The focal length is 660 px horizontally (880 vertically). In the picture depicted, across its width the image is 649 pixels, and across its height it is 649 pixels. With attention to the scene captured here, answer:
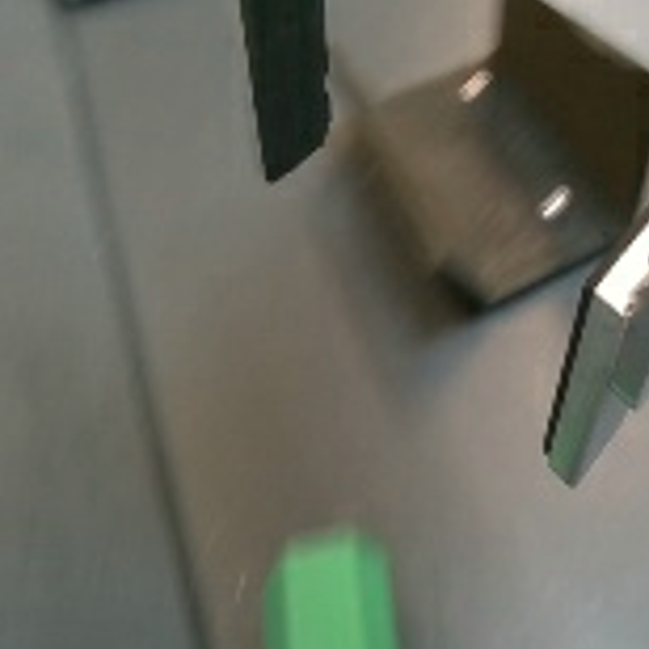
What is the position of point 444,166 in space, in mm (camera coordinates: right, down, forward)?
(59, -58, 324)

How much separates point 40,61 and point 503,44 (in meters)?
0.251

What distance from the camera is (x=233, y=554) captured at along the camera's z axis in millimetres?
242

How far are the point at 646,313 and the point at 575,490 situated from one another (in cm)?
15.4

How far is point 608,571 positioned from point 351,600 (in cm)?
9.9

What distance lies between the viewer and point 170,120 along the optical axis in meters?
0.374

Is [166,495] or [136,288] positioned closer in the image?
[166,495]

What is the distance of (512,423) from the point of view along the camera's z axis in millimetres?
256

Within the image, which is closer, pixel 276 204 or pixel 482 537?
pixel 482 537

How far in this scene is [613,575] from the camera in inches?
8.67

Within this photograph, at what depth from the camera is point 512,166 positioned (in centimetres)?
31.9

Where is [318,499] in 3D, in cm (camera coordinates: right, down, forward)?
(-0.2, 5.0, 24.9)

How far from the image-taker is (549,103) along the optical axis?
0.324 metres

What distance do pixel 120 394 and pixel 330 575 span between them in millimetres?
113

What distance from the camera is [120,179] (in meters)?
0.354

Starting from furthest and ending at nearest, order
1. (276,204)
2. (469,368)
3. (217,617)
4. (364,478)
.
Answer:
(276,204), (469,368), (364,478), (217,617)

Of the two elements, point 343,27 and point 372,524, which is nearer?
point 372,524

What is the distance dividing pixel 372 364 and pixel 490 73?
155 mm

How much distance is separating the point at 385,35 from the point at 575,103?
5.17 inches

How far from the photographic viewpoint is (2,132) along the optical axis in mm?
319

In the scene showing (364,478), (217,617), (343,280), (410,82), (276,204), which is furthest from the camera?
(410,82)

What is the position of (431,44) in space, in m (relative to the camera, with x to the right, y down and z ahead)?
(0.063, -0.121, 0.388)

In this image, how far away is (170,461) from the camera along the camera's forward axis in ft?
0.869
